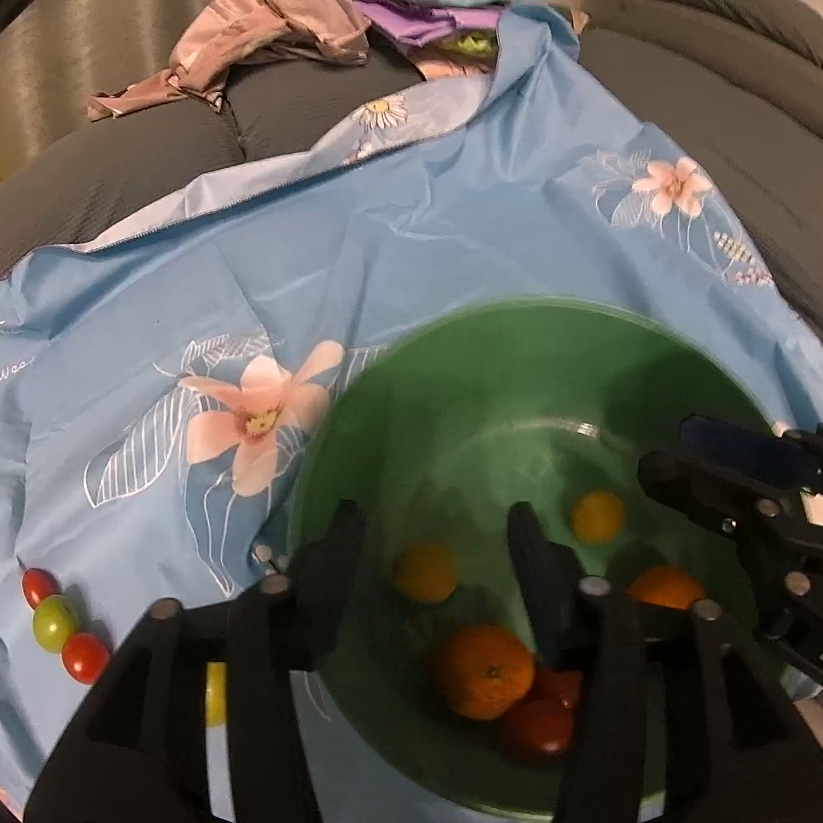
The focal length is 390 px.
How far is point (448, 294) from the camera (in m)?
0.288
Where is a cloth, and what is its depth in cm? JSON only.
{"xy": [278, 287], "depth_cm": 27.9}
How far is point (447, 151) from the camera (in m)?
0.387
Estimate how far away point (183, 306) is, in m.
0.271
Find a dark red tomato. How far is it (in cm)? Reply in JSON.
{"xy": [539, 727], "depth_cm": 10.3}
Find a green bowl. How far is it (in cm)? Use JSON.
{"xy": [539, 401], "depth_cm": 20.2}
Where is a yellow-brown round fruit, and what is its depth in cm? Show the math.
Position in the image: (426, 573)
Opposite edges: (392, 574), (458, 574)
Apparent size = 458 - 392 = 66 px
Physical size ≈ 2.8 cm
Distance = focal length · physical size / apparent size = 390 · 2.8 / 66 = 16.5 cm
